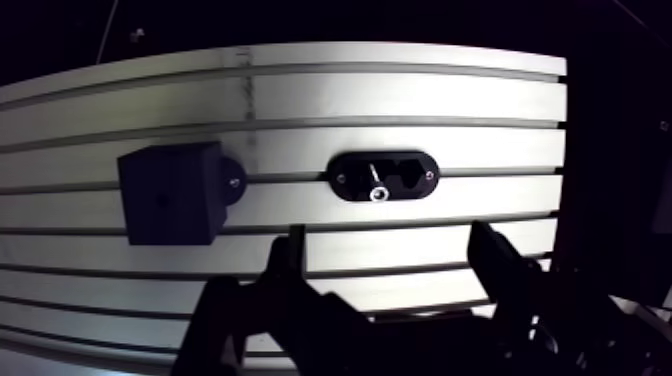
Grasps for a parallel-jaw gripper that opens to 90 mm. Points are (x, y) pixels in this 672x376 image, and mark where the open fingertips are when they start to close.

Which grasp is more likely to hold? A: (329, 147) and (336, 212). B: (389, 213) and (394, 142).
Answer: B

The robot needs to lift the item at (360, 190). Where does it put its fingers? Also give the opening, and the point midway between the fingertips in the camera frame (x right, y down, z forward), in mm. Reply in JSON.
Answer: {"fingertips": [[384, 145], [388, 212]], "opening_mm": 60, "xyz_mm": [57, -11, 332]}

